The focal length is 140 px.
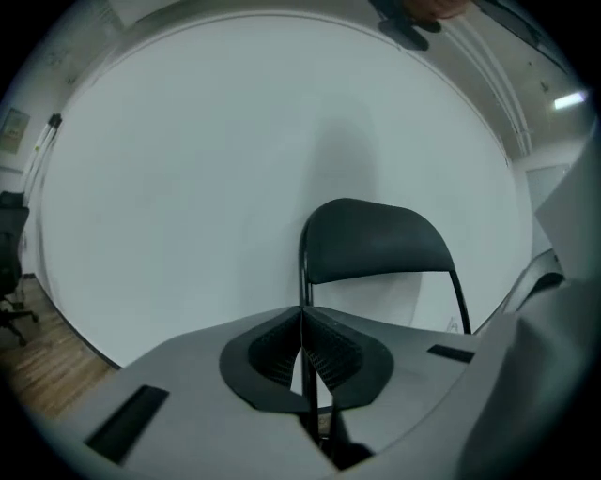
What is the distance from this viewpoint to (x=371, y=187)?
35.3 centimetres

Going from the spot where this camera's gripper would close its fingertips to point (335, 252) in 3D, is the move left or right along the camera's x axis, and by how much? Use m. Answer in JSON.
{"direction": "right", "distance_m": 0.047}

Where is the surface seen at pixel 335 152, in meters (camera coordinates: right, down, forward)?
(0.093, -0.227, 0.332)

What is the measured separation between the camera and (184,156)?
270mm

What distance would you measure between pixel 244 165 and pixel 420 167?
57.1 cm

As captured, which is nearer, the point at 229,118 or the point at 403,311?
the point at 229,118

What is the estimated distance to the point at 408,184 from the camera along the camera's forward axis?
374 millimetres

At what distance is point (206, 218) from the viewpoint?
0.291 metres

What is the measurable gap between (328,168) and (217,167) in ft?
0.886

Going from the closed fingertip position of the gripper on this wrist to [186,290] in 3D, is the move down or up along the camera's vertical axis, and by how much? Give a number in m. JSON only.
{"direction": "down", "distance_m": 0.076}

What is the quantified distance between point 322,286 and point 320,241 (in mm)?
183

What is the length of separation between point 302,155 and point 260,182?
12.5cm

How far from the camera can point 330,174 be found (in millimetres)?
332

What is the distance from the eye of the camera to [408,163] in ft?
1.227

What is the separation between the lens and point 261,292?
31.6 cm

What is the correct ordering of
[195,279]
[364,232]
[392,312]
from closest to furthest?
[364,232] → [195,279] → [392,312]

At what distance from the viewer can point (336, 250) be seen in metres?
0.215

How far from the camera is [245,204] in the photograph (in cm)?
30.4

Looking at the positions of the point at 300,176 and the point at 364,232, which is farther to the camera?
the point at 300,176

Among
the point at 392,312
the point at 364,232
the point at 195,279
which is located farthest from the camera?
the point at 392,312

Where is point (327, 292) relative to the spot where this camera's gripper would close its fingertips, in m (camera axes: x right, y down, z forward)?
(0.063, 0.089, 0.244)

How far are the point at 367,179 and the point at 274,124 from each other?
0.286 m

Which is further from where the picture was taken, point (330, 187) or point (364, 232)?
point (330, 187)

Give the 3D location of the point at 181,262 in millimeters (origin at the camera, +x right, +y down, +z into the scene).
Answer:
(-288, 57, 284)

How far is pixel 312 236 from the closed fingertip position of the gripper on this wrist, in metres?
0.123

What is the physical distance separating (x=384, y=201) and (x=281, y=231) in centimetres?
30.1

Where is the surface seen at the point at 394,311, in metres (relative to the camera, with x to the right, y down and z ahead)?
(0.311, 0.241, 0.385)
